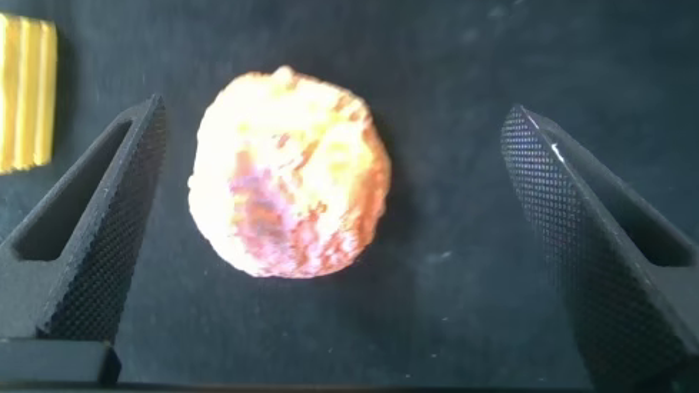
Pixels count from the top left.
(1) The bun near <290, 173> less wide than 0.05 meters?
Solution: no
